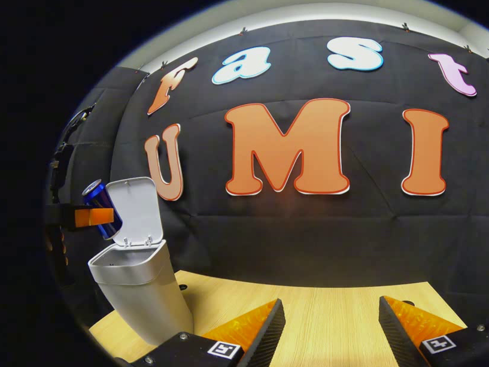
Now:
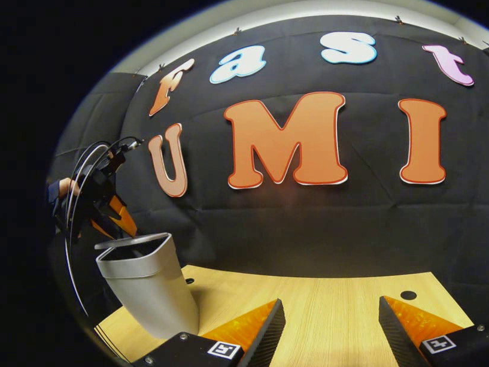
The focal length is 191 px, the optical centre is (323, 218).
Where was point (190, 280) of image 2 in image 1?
[183, 286]
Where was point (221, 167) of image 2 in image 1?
[219, 172]
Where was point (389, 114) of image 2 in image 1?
[393, 123]
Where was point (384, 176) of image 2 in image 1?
[385, 187]
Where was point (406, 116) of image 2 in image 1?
[410, 126]
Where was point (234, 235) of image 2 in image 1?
[230, 242]
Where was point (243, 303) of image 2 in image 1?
[239, 312]
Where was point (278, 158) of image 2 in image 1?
[278, 165]
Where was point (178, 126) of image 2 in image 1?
[177, 126]
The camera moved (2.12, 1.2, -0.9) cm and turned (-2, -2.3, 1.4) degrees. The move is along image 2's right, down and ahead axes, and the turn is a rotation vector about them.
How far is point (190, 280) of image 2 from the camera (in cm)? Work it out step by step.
In image 1: (183, 286)
Lens distortion: too large to triangulate
Estimated depth ≈ 58.4 cm
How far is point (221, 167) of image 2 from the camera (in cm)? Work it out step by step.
In image 1: (219, 172)
Lens distortion: too large to triangulate
Estimated depth ≈ 52.4 cm
